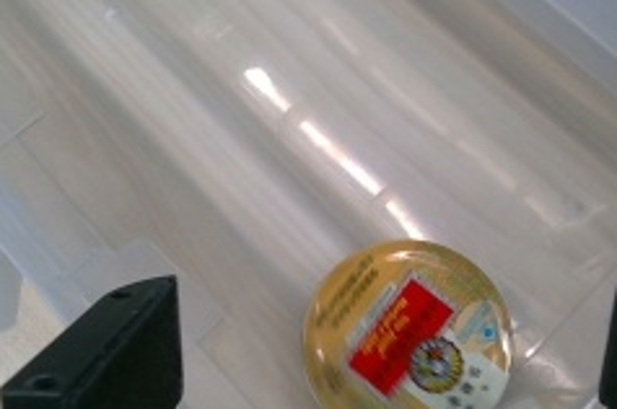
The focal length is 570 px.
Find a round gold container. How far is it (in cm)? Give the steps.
Position in the image: (408, 317)
Opposite edges: (304, 345), (509, 345)
Size in the image = 509 - 304 = 205 px
True size ~ 6.7 cm
Depth = focal length * true size / size in the image = 570 * 6.7 / 205 = 18.6 cm
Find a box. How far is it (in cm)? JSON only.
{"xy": [208, 117], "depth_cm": 24.2}
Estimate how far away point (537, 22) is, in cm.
25.5
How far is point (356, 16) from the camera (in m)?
0.255
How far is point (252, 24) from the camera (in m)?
0.254
